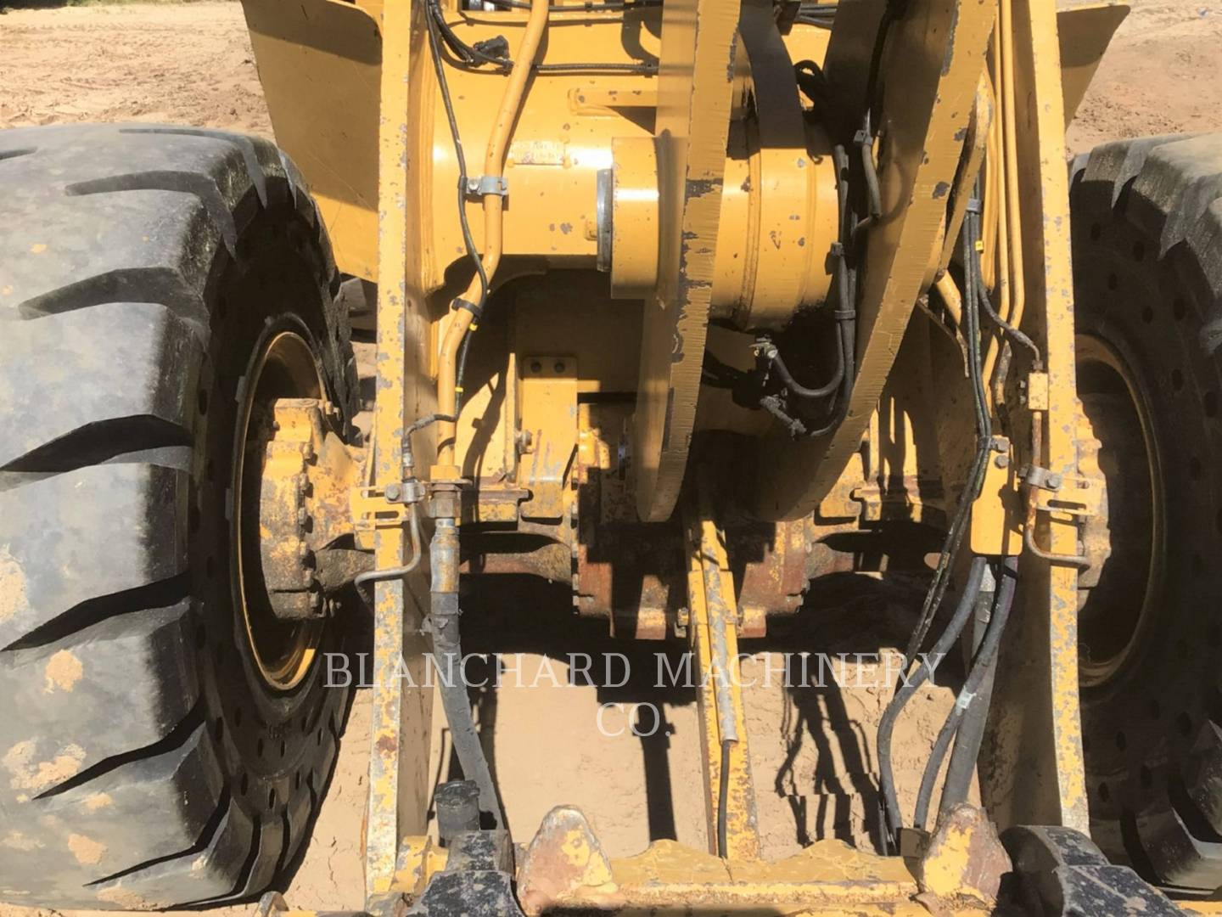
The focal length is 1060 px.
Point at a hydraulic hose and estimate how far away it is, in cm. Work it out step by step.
Pixel: (453, 667)
Edge pixels: (439, 521), (497, 827)
Apparent size = √((497 − 439)² + (827 − 521)²) = 311 px
Physical size ≈ 46.0 cm
Distance = focal length × physical size ÷ apparent size = 1060 × 46.0 ÷ 311 = 156.8 cm
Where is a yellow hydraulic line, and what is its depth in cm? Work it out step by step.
Pixel: (1005, 194)
Edge pixels: (990, 389), (1005, 0)
Apparent size = √((1005 − 990)² + (389 − 0)²) = 389 px
Physical size ≈ 60.8 cm
Distance = focal length × physical size ÷ apparent size = 1060 × 60.8 ÷ 389 = 165.7 cm
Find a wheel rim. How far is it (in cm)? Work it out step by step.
Pixel: (255, 430)
Edge pixels: (269, 330), (269, 685)
Apparent size = 685 − 330 = 355 px
Physical size ≈ 63.7 cm
Distance = focal length × physical size ÷ apparent size = 1060 × 63.7 ÷ 355 = 190.2 cm
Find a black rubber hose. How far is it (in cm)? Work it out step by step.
Pixel: (911, 689)
Edge pixels: (890, 839), (975, 558)
Apparent size = √((975 − 890)² + (839 − 558)²) = 294 px
Physical size ≈ 44.3 cm
Distance = focal length × physical size ÷ apparent size = 1060 × 44.3 ÷ 294 = 159.7 cm
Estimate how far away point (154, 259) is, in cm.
149.8
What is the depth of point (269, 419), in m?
1.911
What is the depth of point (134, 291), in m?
1.481
